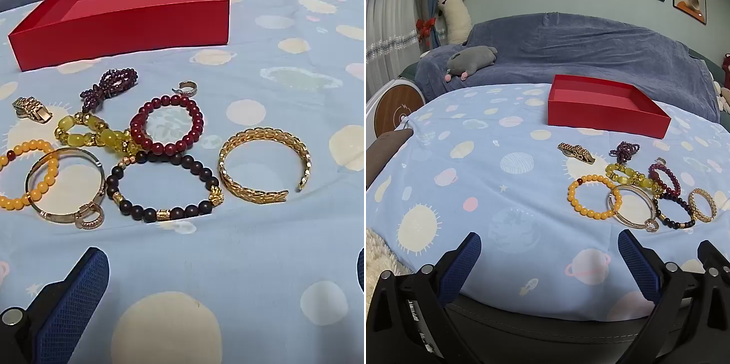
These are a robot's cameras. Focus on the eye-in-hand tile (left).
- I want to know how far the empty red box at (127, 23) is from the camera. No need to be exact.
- 0.28 m
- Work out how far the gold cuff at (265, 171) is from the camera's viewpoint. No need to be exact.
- 0.19 m
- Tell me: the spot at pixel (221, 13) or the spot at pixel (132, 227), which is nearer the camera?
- The spot at pixel (132, 227)
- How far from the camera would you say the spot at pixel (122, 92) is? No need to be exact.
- 0.26 m
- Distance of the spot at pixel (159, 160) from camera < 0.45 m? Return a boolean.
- True
